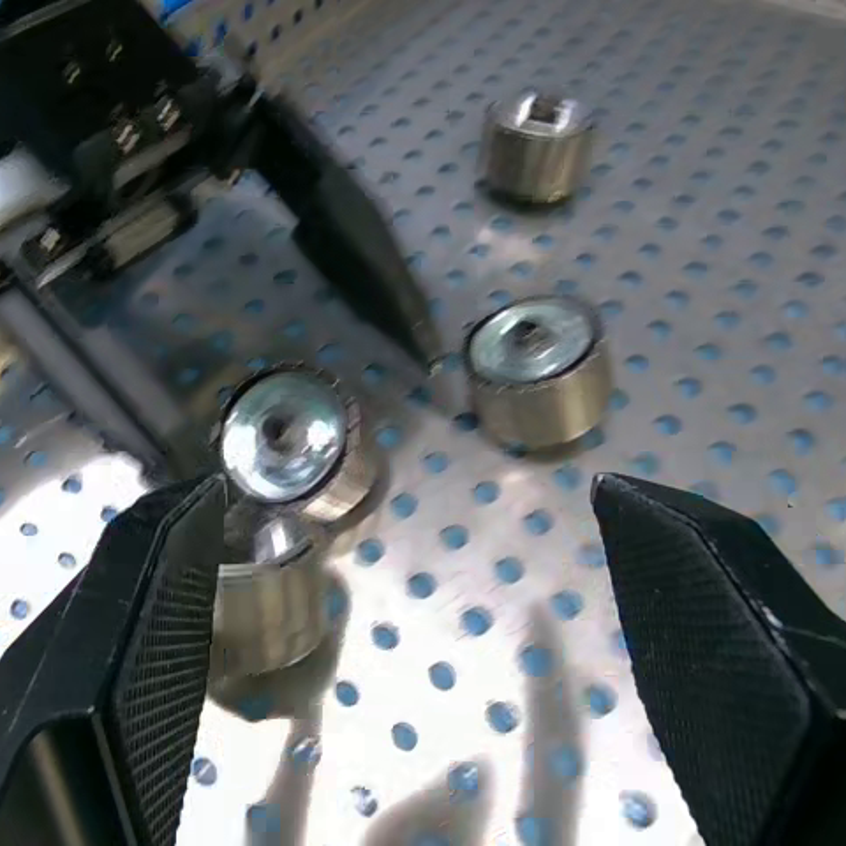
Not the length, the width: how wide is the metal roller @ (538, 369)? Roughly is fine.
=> Around 3 cm
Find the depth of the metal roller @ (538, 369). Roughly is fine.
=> Around 17 cm
